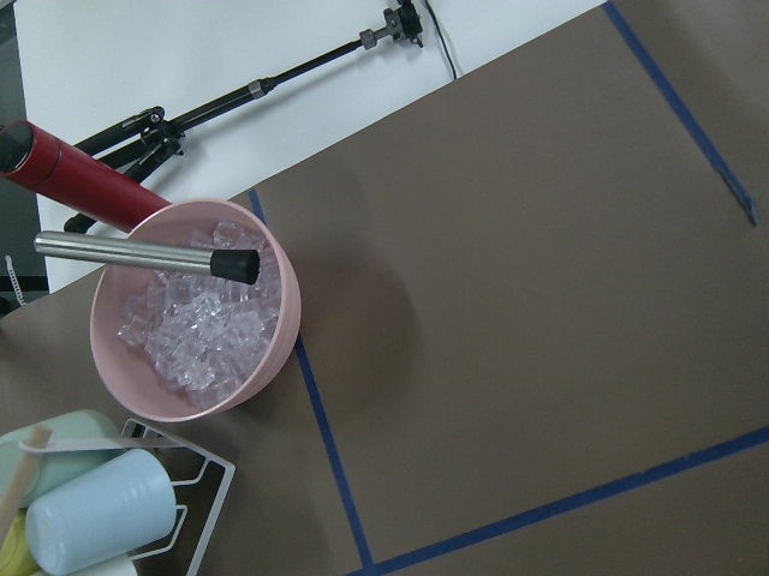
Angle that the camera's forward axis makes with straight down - 23 degrees
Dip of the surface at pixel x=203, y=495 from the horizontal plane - 6 degrees
